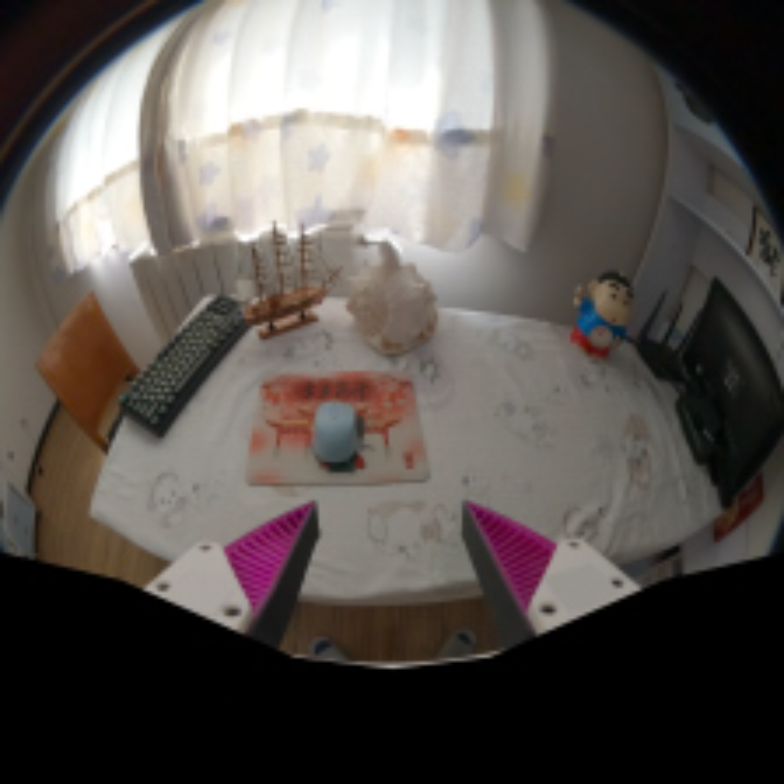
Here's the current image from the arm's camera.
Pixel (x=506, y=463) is 0.00 m above the table.
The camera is 0.39 m above the table.
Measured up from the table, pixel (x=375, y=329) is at 0.03 m.
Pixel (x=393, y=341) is 0.02 m above the table.
